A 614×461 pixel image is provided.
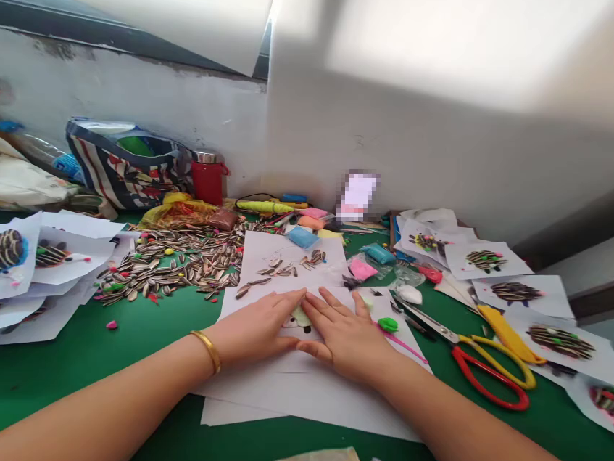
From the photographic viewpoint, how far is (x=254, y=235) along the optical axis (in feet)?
1.509

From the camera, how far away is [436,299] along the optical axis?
0.463 m

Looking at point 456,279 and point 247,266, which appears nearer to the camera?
point 247,266

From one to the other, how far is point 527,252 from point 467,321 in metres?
0.676

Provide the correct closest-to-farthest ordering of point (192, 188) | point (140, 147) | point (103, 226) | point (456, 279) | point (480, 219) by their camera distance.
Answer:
point (103, 226) < point (140, 147) < point (456, 279) < point (192, 188) < point (480, 219)

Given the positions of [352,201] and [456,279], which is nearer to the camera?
[456,279]

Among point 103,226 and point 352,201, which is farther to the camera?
point 352,201

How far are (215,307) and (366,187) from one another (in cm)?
47.4

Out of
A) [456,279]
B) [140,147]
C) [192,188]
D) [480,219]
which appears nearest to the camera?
[140,147]

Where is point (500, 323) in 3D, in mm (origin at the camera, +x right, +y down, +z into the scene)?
(347, 221, 414)

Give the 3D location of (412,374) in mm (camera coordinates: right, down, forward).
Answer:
(121, 221, 260)

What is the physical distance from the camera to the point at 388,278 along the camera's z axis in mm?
473

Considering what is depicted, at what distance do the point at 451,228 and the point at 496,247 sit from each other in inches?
4.28

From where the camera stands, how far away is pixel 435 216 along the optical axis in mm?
603

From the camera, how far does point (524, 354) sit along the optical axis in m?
0.371

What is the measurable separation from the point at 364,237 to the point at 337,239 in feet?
0.355

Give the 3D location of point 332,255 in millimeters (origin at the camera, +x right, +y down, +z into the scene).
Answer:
(53, 70, 489)

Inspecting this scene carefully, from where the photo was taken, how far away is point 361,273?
0.451 metres

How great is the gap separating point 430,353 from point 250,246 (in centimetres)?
37.9

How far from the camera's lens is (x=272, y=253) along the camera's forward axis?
0.452 m

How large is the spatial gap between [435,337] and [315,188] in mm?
494

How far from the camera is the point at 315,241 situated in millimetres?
498

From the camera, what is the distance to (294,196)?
1.989 ft
